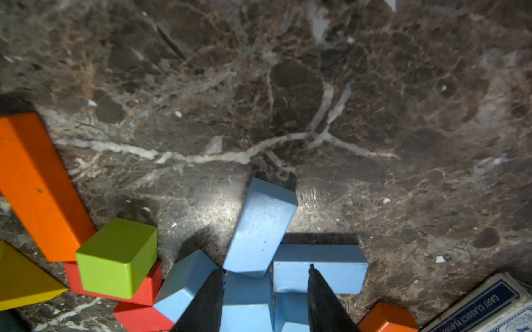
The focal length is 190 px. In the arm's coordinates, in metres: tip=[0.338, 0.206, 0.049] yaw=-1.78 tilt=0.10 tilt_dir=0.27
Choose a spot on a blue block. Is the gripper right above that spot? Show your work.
Blue block: pixel (270, 208)
Spot straight below the gripper: (266, 244)
Error right in the image ≈ 0.003 m
Error up in the image ≈ 0.025 m
Image right, in the arm's axes = (cos(yaw), sin(yaw)) = (cos(-1.78), sin(-1.78)) = (-0.208, -0.978)
Image up, in the arm's axes = (-sin(yaw), cos(yaw)) = (0.978, -0.208)
Move = error right * image right + error up * image up = 0.003 * (-0.208, -0.978) + 0.025 * (0.978, -0.208) = (0.024, -0.008) m
Target = tip + move = (0.338, 0.206) + (0.024, -0.008) = (0.362, 0.198) m
Length of the move = sqrt(0.024^2 + (-0.008)^2) = 0.025 m
Lined up (within 0.02 m)? 0.025 >= 0.02, so no
